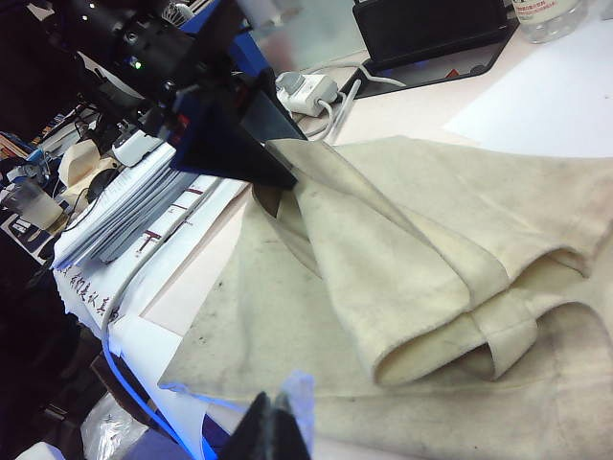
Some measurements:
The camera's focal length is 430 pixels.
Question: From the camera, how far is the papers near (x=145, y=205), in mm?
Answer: 702

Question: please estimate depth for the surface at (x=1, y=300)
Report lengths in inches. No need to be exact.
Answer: 62

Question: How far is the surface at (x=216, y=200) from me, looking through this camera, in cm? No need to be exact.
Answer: 65

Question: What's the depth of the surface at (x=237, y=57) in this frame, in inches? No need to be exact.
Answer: 36

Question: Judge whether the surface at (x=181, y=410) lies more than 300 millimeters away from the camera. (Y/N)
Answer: Y

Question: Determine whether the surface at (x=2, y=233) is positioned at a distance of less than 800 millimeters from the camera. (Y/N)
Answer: N

